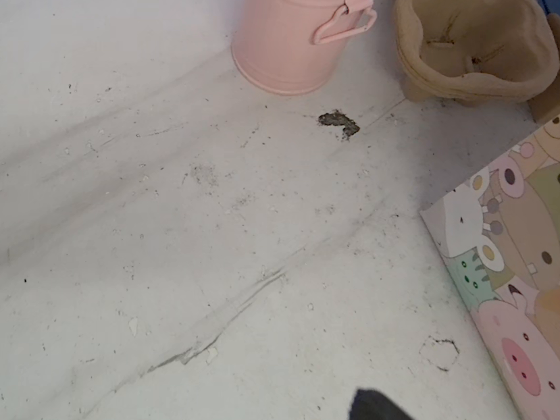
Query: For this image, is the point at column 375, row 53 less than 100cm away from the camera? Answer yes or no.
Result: yes
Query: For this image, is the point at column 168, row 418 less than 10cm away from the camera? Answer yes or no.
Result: no
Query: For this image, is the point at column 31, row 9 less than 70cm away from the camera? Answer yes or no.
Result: yes
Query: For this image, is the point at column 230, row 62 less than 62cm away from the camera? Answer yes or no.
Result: yes
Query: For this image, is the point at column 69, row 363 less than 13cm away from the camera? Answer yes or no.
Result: no
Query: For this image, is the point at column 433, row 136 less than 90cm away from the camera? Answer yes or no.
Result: yes
